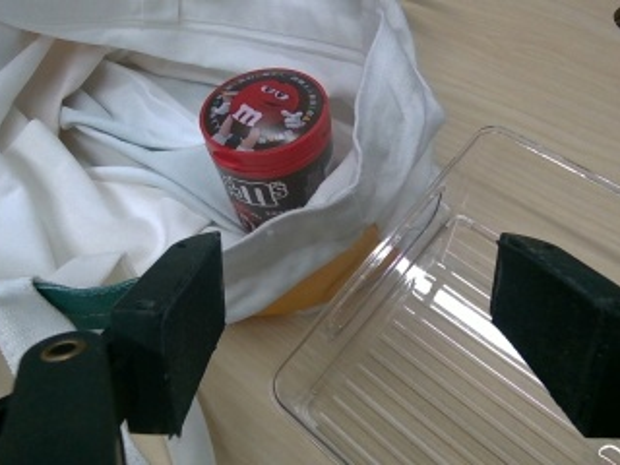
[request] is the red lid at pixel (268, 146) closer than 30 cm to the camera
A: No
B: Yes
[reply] B: Yes
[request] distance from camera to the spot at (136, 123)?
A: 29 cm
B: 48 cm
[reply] A: 29 cm
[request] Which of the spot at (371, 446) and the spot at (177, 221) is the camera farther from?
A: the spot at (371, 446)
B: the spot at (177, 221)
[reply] B: the spot at (177, 221)
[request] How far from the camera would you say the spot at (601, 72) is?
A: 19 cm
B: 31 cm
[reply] B: 31 cm
